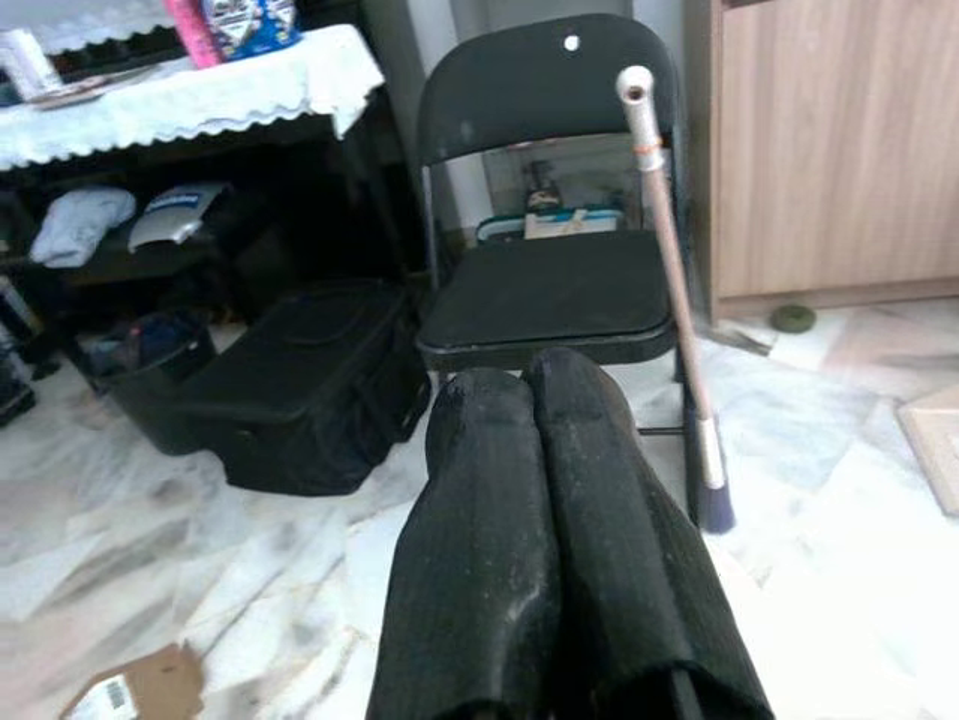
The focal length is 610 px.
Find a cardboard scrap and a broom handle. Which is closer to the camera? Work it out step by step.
Cardboard scrap: pixel (135, 690), depth ≈ 96.6 cm
Broom handle: pixel (678, 287), depth ≈ 76.0 cm
Comparison: 76.0 < 96.6
Answer: broom handle
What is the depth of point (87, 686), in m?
1.013
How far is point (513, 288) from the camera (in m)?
0.972
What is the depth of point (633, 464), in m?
0.070
